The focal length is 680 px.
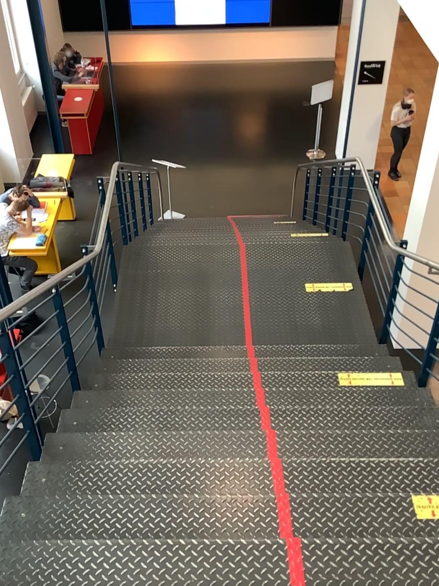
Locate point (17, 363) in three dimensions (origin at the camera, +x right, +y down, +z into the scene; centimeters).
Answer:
(-94, 33, 315)

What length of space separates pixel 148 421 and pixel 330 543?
1.40m

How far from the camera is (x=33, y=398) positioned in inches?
132

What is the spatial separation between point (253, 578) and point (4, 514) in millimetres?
1036

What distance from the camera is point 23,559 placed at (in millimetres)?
2387

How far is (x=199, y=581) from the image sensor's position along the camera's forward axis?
2250 mm

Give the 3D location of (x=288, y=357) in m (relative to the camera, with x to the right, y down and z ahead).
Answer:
(0.47, 0.44, 4.65)

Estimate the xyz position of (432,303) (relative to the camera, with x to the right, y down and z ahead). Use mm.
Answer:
(1276, 60, 4097)

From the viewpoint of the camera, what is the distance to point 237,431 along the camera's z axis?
347cm

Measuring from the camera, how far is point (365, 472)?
3028 millimetres

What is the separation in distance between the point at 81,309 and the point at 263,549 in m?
2.36

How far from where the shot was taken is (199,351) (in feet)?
15.9

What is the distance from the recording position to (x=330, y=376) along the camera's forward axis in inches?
170

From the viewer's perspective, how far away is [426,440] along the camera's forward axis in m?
3.42

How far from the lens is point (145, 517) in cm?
266
